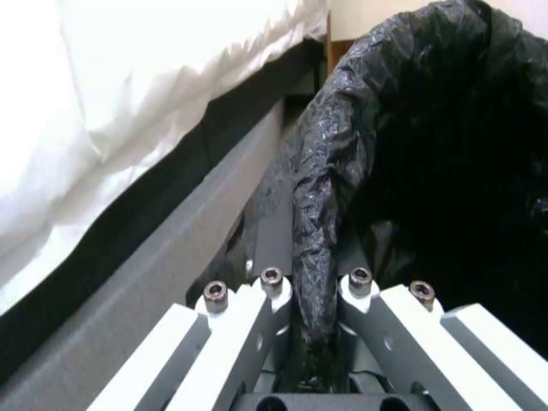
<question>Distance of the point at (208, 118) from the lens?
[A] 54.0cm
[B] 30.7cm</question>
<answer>[A]</answer>
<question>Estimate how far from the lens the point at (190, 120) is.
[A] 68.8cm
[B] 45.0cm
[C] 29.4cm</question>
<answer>[B]</answer>
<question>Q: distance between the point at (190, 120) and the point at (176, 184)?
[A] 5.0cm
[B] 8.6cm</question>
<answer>[B]</answer>
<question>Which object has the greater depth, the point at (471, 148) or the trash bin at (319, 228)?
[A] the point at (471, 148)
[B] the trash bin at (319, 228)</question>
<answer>[A]</answer>
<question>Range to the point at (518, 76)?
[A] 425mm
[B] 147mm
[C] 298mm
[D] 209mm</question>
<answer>[B]</answer>
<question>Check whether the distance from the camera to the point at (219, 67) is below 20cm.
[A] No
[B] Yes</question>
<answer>[A]</answer>
